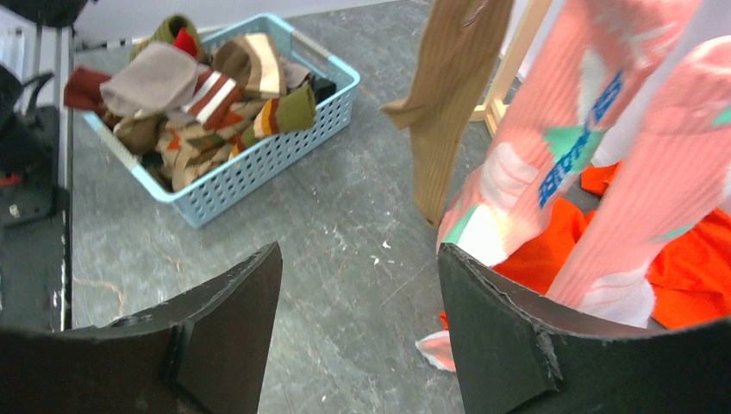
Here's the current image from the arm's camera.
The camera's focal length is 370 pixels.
If this photo were mirrored left-to-right, would the brown sock seen at (463,36) then appear to the right of the salmon-pink knit sock seen at (671,185)? yes
If this scene were split into depth-ordered layers for compositing, would the layer for the salmon-pink knit sock seen at (671,185) sit above the layer for the brown sock seen at (463,36)? yes
After releasing the salmon-pink knit sock seen at (671,185), which way in the camera image should the wrist move to get to the brown sock seen at (463,36), left or right? left
Suppose the lens is sharp at the distance of the salmon-pink knit sock seen at (671,185). Is the brown sock seen at (463,36) blurry from being behind the focus or in front of the focus? behind the focus
